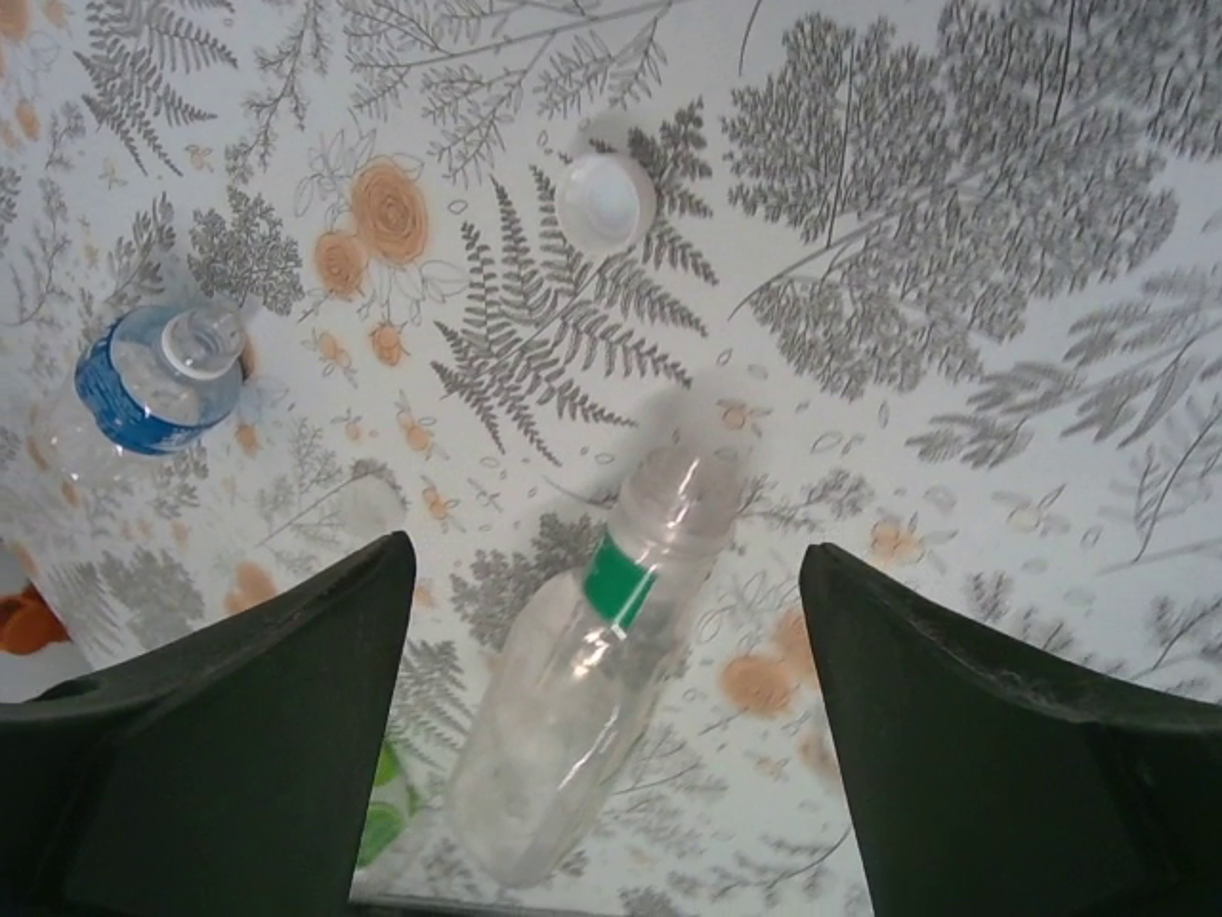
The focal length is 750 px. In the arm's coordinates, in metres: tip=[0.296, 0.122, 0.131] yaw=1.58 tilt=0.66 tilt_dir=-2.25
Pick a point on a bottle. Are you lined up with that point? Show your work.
Bottle: at (159, 381)
Going straight down, the gripper lands at: (802, 372)
Gap right in the image ≈ -0.276 m
Gap up in the image ≈ -0.038 m
Image right, in the arm's axes = (cos(yaw), sin(yaw)) = (cos(1.58), sin(1.58)) = (-0.009, 1.000)
Image up, in the arm's axes = (-sin(yaw), cos(yaw)) = (-1.000, -0.009)
Move = gap right × image right + gap up × image up = -0.276 × (-0.009, 1.000) + (-0.038) × (-1.000, -0.009) = (0.040, -0.276) m
Goal = tip + move = (0.296, 0.122) + (0.040, -0.276) = (0.336, -0.154) m
Distance to move = √(0.040² + (-0.276)²) = 0.279 m
Lined up (within 0.02 m)? 0.279 ≥ 0.02, so no
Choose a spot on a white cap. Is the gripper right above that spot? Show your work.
White cap: at (604, 195)
Going straight down, the gripper lands at: (802, 372)
Gap right in the image ≈ -0.067 m
Gap up in the image ≈ 0.051 m
Image right, in the arm's axes = (cos(yaw), sin(yaw)) = (cos(1.58), sin(1.58)) = (-0.009, 1.000)
Image up, in the arm's axes = (-sin(yaw), cos(yaw)) = (-1.000, -0.009)
Move = gap right × image right + gap up × image up = -0.067 × (-0.009, 1.000) + 0.051 × (-1.000, -0.009) = (-0.050, -0.067) m
Goal = tip + move = (0.296, 0.122) + (-0.050, -0.067) = (0.246, 0.055) m
Distance to move = √((-0.050)² + (-0.067)²) = 0.084 m
Lined up (within 0.02 m)? 0.084 ≥ 0.02, so no
